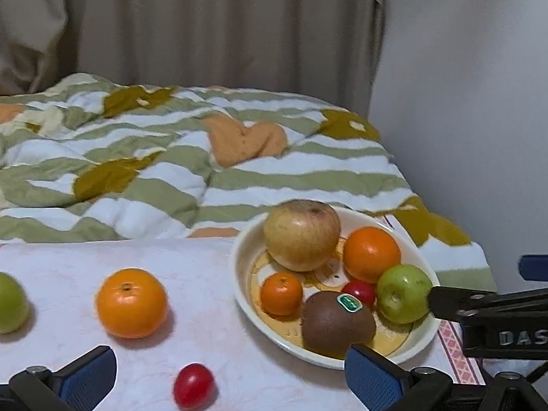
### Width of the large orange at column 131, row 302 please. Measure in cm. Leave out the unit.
5.7

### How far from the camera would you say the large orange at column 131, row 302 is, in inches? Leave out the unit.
11.3

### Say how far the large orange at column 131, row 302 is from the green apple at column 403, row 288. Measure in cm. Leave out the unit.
22.2

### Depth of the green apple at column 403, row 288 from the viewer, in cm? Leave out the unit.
30.6

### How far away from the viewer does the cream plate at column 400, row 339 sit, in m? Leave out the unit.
0.317

